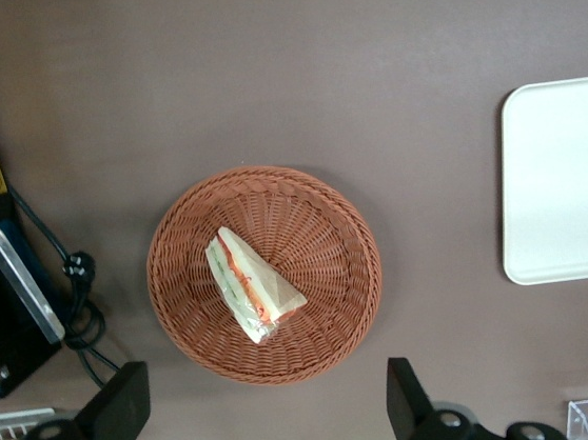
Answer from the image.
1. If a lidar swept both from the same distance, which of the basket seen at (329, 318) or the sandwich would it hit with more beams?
The basket
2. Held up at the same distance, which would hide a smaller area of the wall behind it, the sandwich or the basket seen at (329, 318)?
The sandwich
